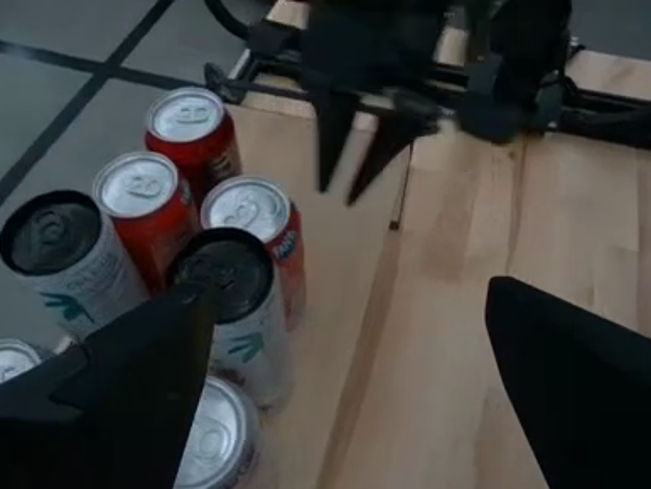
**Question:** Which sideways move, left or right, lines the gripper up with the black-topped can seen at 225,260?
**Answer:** left

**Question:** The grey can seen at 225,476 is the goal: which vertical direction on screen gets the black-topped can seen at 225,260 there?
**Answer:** down

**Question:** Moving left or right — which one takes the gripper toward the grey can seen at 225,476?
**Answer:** left

